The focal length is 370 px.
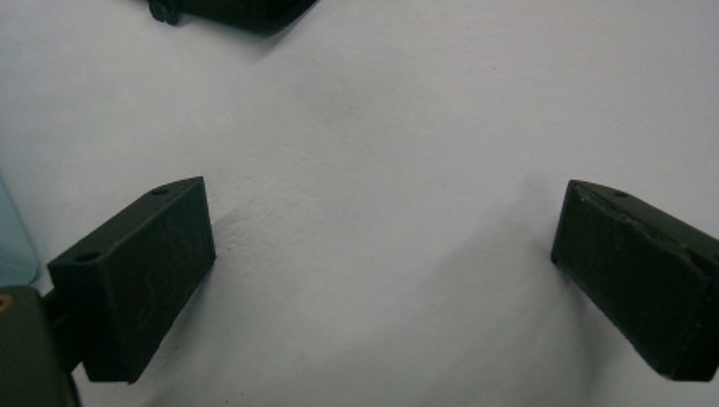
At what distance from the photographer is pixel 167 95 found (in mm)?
119

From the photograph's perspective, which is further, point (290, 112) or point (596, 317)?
point (290, 112)

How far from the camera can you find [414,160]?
0.366 ft

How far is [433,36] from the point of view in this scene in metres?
0.13

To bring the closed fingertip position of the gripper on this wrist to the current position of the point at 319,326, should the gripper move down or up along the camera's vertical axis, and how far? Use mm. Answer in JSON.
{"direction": "down", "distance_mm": 28}

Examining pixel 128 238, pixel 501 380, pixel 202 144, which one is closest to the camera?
pixel 128 238

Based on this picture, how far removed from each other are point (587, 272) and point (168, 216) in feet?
0.28

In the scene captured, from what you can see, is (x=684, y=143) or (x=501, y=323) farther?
(x=684, y=143)

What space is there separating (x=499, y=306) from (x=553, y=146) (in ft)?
0.18

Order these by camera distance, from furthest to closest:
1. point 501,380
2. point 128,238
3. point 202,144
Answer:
point 202,144 > point 501,380 > point 128,238

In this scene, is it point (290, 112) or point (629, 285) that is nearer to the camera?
point (629, 285)

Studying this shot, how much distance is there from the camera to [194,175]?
0.11 m

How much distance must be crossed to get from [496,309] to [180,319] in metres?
0.08

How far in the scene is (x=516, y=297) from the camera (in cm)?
9.5

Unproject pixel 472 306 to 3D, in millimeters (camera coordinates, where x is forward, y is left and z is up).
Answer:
(94, -29, -26)

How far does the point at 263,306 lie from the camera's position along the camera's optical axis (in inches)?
3.65

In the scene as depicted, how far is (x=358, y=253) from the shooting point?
0.325 ft

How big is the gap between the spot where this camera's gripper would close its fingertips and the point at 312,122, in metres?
0.04

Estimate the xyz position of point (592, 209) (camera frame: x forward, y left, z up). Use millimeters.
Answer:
(74, -47, -1)

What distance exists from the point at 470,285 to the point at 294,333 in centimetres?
4.7

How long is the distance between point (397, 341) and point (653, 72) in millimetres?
132

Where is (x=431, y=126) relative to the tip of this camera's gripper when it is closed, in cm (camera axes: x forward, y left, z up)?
(0.6, -1.3, 2.7)

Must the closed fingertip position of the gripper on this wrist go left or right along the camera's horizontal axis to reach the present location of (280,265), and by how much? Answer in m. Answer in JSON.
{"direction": "left", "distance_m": 0.031}

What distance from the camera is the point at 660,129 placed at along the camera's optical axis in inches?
4.72

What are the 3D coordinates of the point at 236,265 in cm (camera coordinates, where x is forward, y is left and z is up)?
(9.7, 3.2, -1.6)

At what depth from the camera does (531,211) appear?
106 millimetres

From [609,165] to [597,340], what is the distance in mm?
54
